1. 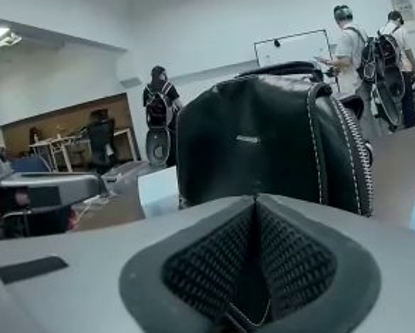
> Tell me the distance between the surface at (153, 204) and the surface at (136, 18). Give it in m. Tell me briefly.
I get 4.17 meters.
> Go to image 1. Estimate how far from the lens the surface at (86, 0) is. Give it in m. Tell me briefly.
I'd say 2.47 meters.
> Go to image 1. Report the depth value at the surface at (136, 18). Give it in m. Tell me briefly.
3.43 meters or so.
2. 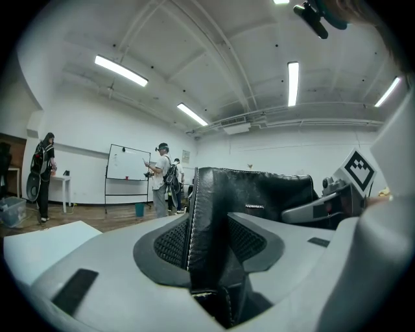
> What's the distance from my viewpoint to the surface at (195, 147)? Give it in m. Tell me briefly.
The surface at (195, 147) sits about 5.04 meters away.
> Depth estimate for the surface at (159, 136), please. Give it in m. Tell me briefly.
It's 3.35 meters away.
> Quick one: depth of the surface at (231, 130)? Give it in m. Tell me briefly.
3.61 meters or so.
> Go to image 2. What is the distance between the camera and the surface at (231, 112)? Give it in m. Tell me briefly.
Looks like 3.43 meters.
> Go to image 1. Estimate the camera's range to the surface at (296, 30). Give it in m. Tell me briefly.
It's about 2.78 meters away.
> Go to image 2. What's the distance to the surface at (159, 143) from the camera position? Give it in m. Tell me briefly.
3.35 meters or so.
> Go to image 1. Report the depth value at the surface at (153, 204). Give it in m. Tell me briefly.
Depth: 0.60 meters.
